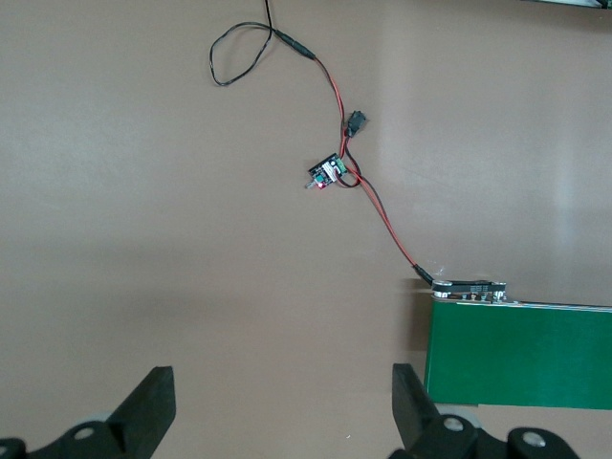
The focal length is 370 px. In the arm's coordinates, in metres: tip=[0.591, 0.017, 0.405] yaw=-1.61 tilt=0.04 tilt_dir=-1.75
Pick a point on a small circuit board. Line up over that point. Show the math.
Small circuit board: at (330, 169)
Spot straight below the gripper: (292, 249)
Error right in the picture: about 0.059 m
Error up in the picture: about 0.119 m
Picture right, in the arm's axes = (cos(yaw), sin(yaw)) = (cos(-1.61), sin(-1.61)) = (-0.039, -0.999)
Picture up, in the arm's axes = (-sin(yaw), cos(yaw)) = (0.999, -0.039)
Move = error right * picture right + error up * picture up = 0.059 * (-0.039, -0.999) + 0.119 * (0.999, -0.039) = (0.117, -0.064) m
Goal = tip + move = (0.591, 0.017) + (0.117, -0.064) = (0.708, -0.047) m
Distance to move = sqrt(0.117^2 + (-0.064)^2) = 0.133 m
Lined up before moving (within 0.02 m)? 0.133 >= 0.02, so no
